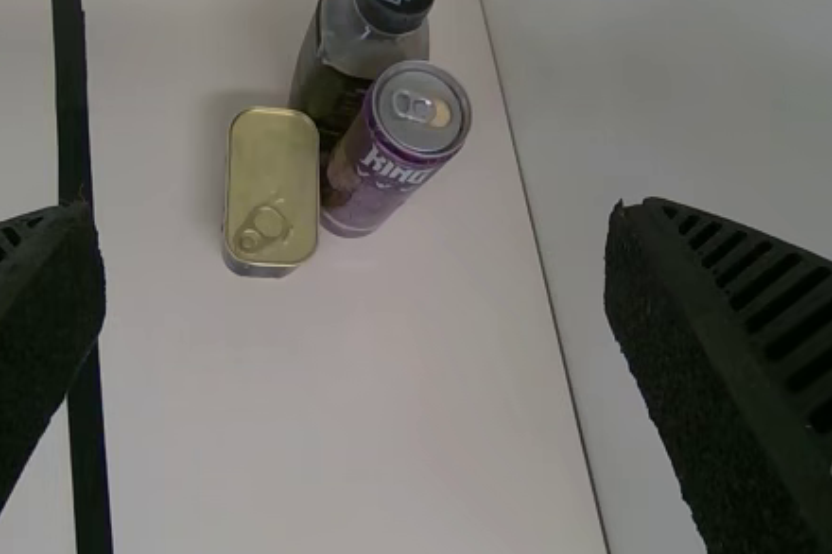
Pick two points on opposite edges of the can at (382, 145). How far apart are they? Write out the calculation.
Real span ≈ 5.1 cm
Edges: (356, 119), (422, 185)
Apparent span = √((422 - 356)² + (185 - 119)²) = 93 px
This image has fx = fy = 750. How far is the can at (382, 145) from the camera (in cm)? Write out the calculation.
Distance = focal length × real span / apparent span = 750 × 5.1 / 93 = 41.1 cm
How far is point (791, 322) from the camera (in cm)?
8.0
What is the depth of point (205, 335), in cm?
45.4
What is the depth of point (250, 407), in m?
0.447
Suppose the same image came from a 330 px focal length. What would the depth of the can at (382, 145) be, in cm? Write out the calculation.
Distance = focal length × real span / apparent span = 330 × 5.1 / 93 = 18.1 cm
